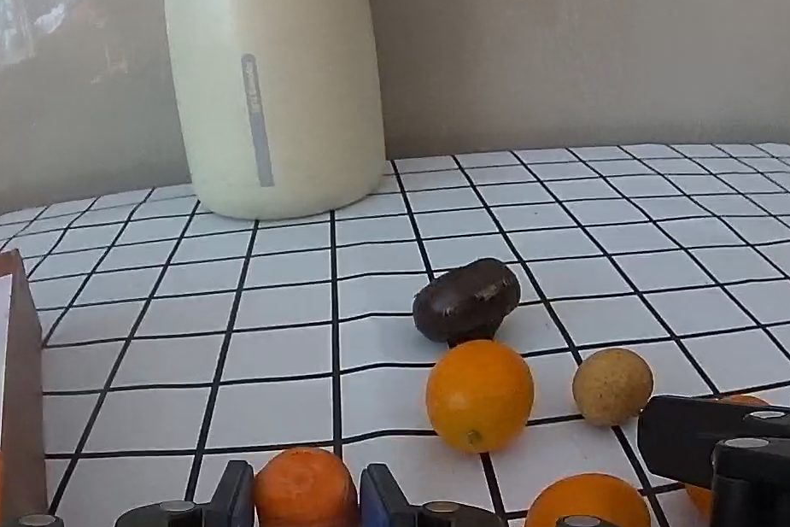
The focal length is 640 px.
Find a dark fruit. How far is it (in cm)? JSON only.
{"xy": [465, 298], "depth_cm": 22.5}
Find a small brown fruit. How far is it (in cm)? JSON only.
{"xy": [611, 388], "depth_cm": 18.2}
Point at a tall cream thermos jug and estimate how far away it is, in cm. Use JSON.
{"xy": [272, 19], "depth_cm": 32.4}
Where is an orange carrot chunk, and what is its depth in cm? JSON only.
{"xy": [307, 514], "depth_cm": 13.7}
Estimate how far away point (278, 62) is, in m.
0.33
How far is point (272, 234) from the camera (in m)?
0.37
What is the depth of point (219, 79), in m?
0.34
